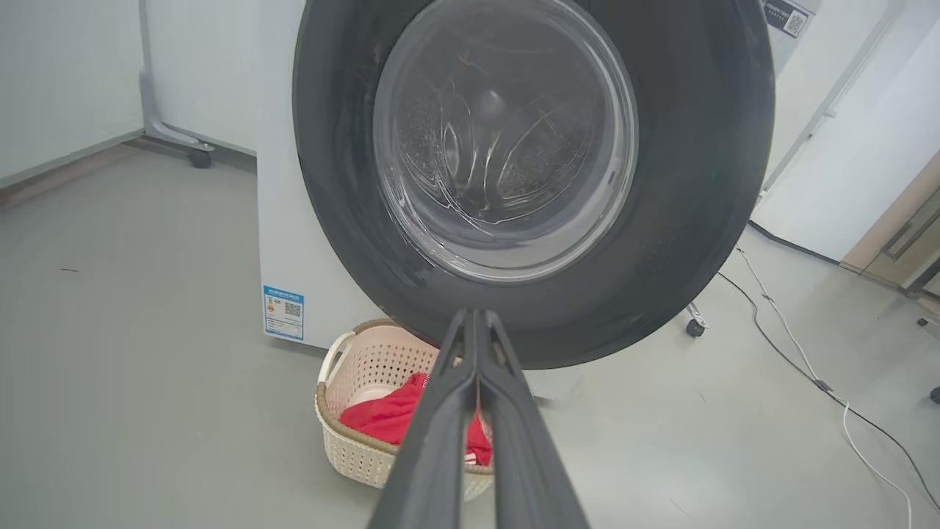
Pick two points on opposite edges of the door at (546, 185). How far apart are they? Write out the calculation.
Actual size ≈ 46.4 cm
Opposite edges: (305, 185), (761, 185)
Apparent size = 761 - 305 = 456 px
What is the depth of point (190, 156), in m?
1.001
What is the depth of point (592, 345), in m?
0.366
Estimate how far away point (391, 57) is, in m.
0.402
